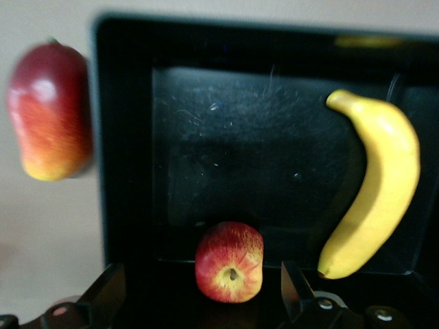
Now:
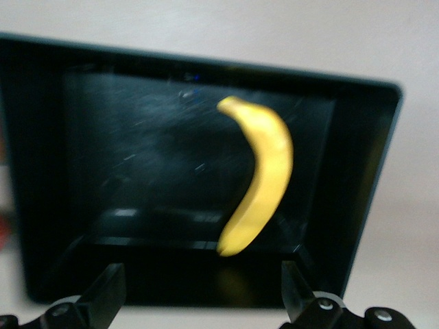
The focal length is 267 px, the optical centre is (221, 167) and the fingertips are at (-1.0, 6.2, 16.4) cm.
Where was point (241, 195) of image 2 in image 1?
[345, 207]
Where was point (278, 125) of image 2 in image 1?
[402, 121]
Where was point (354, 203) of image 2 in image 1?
out of view
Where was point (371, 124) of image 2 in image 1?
out of view
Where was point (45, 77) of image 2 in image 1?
[138, 71]
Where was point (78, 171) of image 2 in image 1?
[161, 180]
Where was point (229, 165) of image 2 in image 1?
[329, 173]
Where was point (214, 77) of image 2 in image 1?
[317, 65]
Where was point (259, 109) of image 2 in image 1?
[376, 103]
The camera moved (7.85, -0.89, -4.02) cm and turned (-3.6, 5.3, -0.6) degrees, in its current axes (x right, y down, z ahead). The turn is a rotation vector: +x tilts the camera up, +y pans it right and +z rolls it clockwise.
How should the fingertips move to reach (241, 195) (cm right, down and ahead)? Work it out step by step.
Same point in image 1: (345, 207)
Lens distortion: small
Corrected for the turn = (345, 207) rotated by (3.6, -5.3, 0.6) degrees = (315, 190)
Disparity in x = 315 - 241 = 74 px
Pixels from centre = 315 - 221 = 94 px
Depth = (focal length * move right - pixels from centre * move ahead) / disparity = (267 * 7.85 - 94 * (-4.02)) / 74 = (2095.95 - (-377.88)) / 74 = 2473.83 / 74 = 33.4 cm
Right of the camera = (x - centre x) * depth / focal length = (241 - 221) * 33.4 / 267 = 2.5 cm
Down from the camera = (y - centre y) * depth / focal length = (195 - 167) * 33.4 / 267 = 3.5 cm
Offset = (right, down, depth) - fingertips = (2.5, 3.5, 33.4) - (-1.0, 6.2, 16.4) = (3.5, -2.7, 17.0) cm
If I closed now, would that point be between the fingertips? no
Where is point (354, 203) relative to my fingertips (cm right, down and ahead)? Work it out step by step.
Same point in image 1: out of view, so can't triangulate
Estimated depth: about 26.9 cm
Right of the camera = (x - centre x) * depth / focal length = (354 - 221) * 26.9 / 267 = 13.4 cm
Down from the camera = (y - centre y) * depth / focal length = (203 - 167) * 26.9 / 267 = 3.6 cm
Offset = (right, down, depth) - fingertips = (13.4, 3.6, 26.9) - (-1.0, 6.2, 16.4) = (14.4, -2.6, 10.5) cm
If I closed now, would that point be between the fingertips? no
